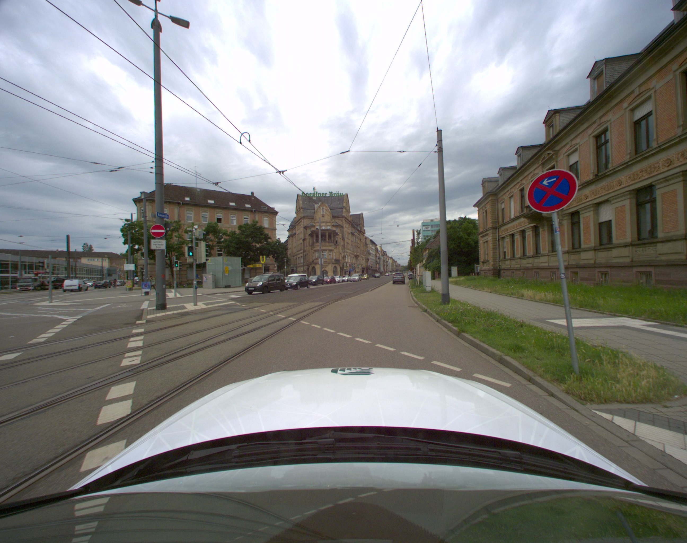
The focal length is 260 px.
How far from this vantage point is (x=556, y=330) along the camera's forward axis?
5755 millimetres

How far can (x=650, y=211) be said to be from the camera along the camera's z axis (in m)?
12.6

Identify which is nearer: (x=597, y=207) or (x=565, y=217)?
(x=597, y=207)

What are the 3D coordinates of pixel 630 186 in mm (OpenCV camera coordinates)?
(14530, -4247, 13245)

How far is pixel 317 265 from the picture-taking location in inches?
2450

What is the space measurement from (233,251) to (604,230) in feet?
148

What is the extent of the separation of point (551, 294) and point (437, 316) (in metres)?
6.29

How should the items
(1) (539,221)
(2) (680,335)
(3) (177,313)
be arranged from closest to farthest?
(2) (680,335) → (3) (177,313) → (1) (539,221)

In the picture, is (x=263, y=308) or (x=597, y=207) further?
(x=597, y=207)

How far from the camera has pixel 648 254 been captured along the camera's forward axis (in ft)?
40.7

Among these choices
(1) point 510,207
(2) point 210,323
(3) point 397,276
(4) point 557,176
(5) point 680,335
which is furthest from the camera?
(3) point 397,276

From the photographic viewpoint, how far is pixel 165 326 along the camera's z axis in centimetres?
805

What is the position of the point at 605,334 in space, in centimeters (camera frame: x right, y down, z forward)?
(541, 134, 541)

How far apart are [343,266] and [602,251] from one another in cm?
6145

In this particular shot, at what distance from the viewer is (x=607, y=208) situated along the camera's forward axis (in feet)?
49.7

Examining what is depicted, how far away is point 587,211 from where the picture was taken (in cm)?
1639

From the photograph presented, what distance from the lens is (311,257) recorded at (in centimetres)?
6818

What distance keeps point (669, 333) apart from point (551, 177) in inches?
188

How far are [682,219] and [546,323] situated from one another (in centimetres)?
1032

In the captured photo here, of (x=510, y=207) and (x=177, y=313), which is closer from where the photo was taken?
(x=177, y=313)

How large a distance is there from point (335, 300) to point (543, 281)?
1548cm

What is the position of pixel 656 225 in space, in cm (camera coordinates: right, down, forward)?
(1424, -204, 1189)

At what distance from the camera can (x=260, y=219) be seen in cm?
5588
